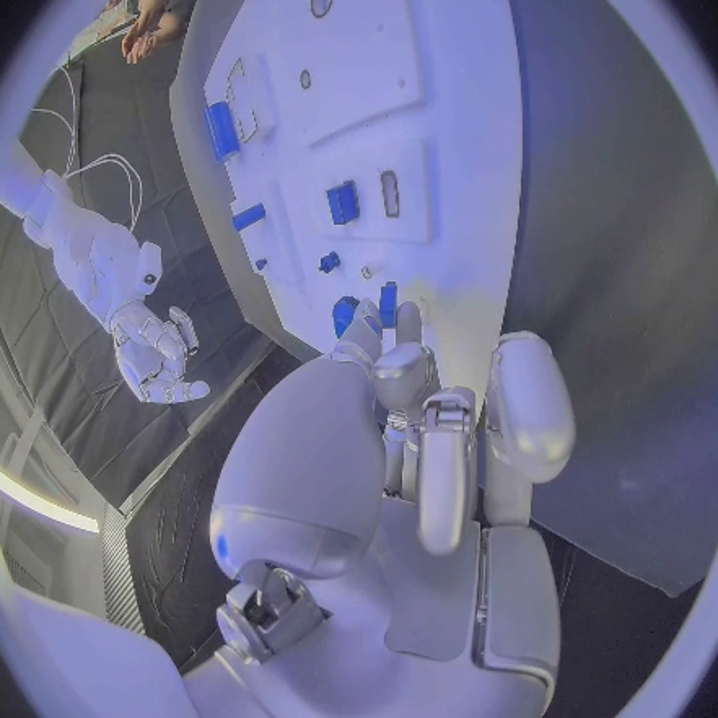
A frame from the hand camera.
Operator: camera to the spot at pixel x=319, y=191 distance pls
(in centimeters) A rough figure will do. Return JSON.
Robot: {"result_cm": 17}
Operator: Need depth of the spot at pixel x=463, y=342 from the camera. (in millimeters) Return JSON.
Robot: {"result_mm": 158}
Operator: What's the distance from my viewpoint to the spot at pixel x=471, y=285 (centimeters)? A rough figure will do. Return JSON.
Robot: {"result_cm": 13}
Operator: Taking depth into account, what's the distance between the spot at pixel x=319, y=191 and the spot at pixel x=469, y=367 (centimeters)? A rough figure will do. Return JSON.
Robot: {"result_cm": 17}
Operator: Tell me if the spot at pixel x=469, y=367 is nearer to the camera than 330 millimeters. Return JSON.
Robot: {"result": true}
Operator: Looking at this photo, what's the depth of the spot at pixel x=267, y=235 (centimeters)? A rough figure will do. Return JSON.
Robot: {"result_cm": 27}
